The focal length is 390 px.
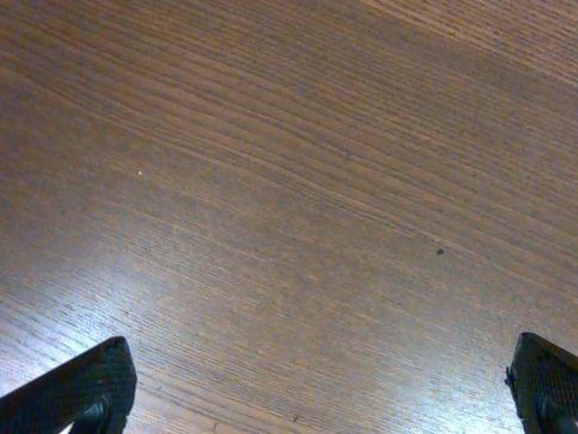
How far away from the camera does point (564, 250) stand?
0.20 metres

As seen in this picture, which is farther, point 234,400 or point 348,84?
point 234,400

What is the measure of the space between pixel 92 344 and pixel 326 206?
0.585 ft

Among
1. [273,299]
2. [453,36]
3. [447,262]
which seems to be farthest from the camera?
[273,299]

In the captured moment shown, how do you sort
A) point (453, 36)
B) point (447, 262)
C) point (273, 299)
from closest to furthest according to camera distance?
point (453, 36)
point (447, 262)
point (273, 299)

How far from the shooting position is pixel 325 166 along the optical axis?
0.717 feet

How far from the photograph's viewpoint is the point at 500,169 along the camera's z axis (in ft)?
0.67

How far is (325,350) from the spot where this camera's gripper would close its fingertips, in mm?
154

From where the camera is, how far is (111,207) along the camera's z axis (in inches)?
9.62

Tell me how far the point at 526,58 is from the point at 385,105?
0.250ft

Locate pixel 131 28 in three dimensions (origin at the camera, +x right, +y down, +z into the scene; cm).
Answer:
(-8.5, -10.3, 22.2)

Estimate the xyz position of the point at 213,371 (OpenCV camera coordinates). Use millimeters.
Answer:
(-48, 99, 255)

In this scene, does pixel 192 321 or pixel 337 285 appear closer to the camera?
pixel 337 285

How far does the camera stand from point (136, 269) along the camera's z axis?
250 millimetres

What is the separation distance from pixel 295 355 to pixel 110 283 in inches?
4.88

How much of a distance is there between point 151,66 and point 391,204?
15.4 cm

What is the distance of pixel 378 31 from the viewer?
7.90 inches

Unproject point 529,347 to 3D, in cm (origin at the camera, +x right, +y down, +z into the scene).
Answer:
(5.4, 3.0, 8.3)

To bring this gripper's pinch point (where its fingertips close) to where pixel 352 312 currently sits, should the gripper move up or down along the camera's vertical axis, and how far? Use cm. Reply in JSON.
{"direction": "down", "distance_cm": 2.4}

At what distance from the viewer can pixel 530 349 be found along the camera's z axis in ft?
0.27

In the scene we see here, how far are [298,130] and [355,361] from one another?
0.14 meters

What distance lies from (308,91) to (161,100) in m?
0.08

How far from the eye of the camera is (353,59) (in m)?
0.20

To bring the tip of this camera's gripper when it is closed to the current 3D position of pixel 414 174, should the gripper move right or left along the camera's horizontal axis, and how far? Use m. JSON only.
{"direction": "right", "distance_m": 0.061}

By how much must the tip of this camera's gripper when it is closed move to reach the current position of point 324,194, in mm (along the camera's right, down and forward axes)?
(12, -47, 127)

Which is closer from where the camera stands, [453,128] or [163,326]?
[453,128]

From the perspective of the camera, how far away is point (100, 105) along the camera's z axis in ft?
0.77
